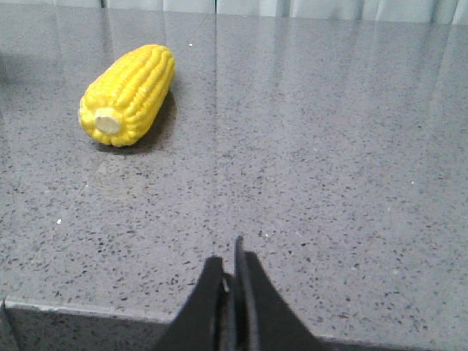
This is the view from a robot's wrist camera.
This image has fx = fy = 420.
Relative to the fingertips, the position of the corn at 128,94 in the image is higher.
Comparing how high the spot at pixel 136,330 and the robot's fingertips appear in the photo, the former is lower.
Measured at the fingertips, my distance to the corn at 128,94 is 0.203 m.
